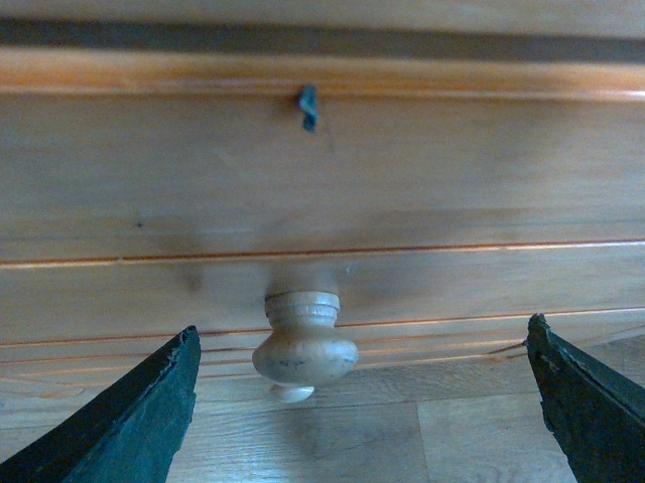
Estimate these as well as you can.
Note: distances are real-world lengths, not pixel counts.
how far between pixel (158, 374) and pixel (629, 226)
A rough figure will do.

97 mm

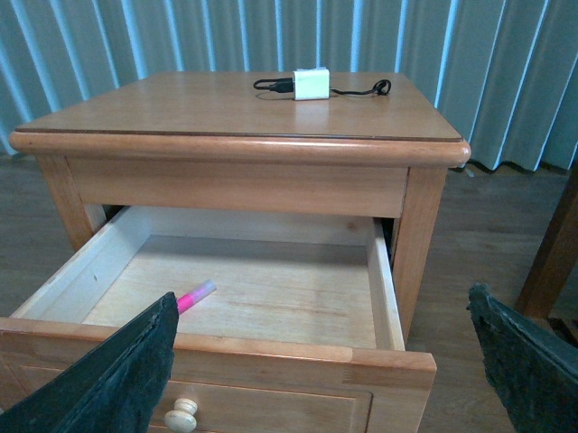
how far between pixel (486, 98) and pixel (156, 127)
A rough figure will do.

1458 mm

